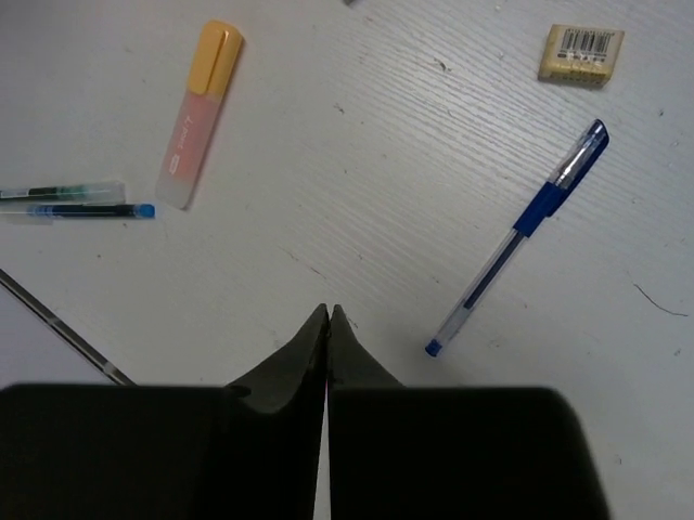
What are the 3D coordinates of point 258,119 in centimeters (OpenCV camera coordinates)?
(-5.6, -9.2, 26.6)

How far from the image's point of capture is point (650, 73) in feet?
0.668

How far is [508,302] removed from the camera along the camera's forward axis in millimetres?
235

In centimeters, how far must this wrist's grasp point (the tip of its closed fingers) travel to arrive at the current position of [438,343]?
11.7

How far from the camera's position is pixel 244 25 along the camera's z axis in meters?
0.262

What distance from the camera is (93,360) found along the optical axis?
1.083 ft

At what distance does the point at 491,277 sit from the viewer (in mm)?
235

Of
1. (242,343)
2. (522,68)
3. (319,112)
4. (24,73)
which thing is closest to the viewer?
(522,68)

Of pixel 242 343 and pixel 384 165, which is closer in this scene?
pixel 384 165

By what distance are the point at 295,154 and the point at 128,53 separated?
0.472 ft

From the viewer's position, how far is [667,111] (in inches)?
8.00

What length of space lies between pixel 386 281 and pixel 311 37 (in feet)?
0.498

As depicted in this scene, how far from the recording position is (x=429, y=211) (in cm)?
24.2

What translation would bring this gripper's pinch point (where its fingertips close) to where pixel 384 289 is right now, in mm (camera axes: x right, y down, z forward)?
(28, -3, 106)

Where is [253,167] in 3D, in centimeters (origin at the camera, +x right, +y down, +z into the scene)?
(-6.0, -6.4, 27.1)

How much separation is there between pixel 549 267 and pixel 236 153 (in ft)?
0.655

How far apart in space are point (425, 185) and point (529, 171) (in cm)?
5.5

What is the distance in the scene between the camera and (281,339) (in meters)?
0.279

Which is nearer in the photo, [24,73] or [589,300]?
[589,300]

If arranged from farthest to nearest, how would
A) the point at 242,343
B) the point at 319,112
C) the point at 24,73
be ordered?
the point at 24,73
the point at 242,343
the point at 319,112

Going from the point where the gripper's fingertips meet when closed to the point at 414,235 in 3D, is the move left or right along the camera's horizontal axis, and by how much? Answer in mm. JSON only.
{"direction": "right", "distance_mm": 45}

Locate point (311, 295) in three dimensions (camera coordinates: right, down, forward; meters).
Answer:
(-0.023, 0.018, 0.269)

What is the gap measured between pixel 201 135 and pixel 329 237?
0.106 m

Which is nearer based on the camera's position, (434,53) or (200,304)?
(434,53)

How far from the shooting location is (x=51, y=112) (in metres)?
0.314

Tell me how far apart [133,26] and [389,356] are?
0.279 meters

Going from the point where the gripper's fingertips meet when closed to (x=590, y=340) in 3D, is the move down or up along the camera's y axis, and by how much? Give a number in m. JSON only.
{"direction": "down", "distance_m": 0.023}
